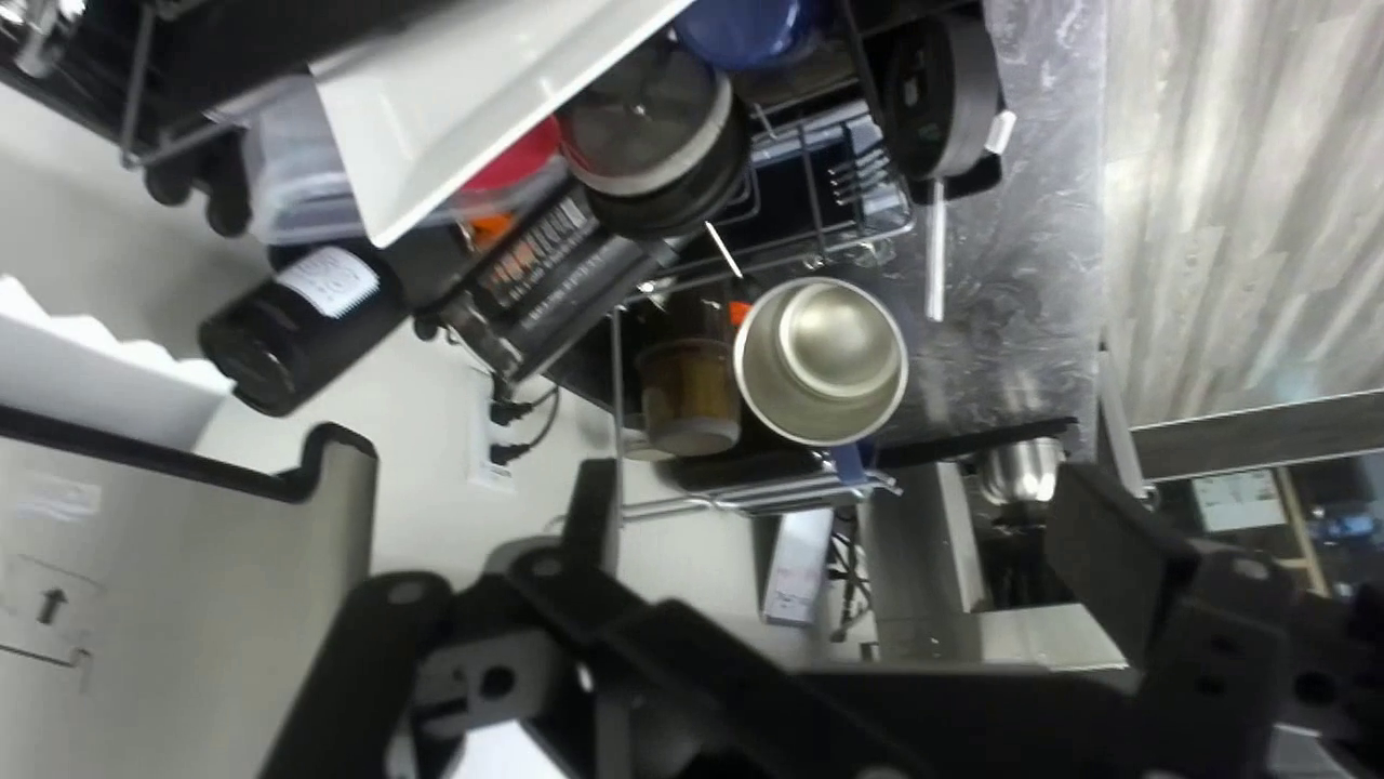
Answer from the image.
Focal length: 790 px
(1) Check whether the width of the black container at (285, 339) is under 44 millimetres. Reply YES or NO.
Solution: NO.
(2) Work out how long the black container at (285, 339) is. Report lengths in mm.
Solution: About 126 millimetres.
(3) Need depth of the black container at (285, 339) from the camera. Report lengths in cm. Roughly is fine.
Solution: About 51 centimetres.
